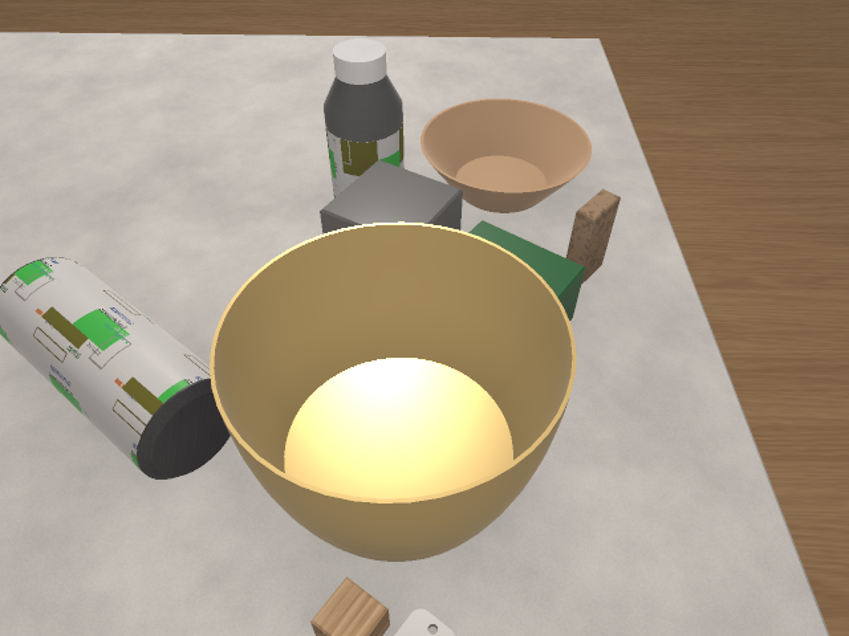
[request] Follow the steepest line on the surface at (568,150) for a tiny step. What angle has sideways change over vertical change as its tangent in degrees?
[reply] 35°
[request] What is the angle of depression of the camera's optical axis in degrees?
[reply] 47°
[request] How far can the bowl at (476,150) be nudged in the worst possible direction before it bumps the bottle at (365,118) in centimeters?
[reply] 1.4 cm
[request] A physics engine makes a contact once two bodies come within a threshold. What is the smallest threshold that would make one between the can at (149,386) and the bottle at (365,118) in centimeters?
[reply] 14.6 cm
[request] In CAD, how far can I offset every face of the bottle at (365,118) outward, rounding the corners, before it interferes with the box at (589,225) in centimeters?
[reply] 11.8 cm
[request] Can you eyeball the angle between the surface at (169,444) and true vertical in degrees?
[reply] 0°
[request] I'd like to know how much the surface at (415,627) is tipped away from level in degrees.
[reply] 0°
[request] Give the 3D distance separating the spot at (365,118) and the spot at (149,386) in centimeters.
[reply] 19.3 cm
